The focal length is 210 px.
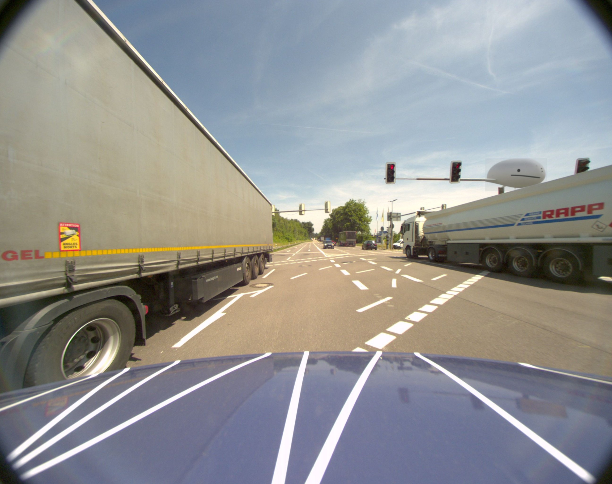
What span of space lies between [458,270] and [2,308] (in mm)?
15229

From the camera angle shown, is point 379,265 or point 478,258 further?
point 379,265

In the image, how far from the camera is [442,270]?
12.0 metres

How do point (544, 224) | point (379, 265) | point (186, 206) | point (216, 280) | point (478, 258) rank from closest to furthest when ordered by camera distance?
point (186, 206) < point (216, 280) < point (544, 224) < point (478, 258) < point (379, 265)

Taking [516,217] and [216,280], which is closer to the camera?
[216,280]

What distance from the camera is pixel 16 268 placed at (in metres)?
1.59

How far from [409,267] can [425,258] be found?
287cm

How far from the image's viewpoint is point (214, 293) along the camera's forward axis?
16.4 ft

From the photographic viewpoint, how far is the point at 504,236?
8.86 metres

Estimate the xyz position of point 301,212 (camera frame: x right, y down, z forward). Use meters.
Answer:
(-0.71, -3.67, 24.74)

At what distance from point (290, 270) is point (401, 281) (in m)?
5.88

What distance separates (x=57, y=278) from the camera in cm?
187

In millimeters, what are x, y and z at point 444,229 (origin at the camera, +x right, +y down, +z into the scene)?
(8503, -910, 13323)

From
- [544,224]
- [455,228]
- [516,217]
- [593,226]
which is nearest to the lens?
[593,226]

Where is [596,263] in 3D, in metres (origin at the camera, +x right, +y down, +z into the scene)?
(7.91, 0.51, 5.88)

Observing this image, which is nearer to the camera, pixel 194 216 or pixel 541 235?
pixel 194 216

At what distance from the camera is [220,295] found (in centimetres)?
537

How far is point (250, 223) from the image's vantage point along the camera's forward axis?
8290 mm

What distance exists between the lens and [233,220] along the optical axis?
633 centimetres

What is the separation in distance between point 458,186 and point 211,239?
48.8 feet

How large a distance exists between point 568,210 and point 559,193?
795 millimetres

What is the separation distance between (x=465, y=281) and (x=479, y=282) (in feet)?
1.48

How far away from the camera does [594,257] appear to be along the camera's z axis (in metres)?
6.29
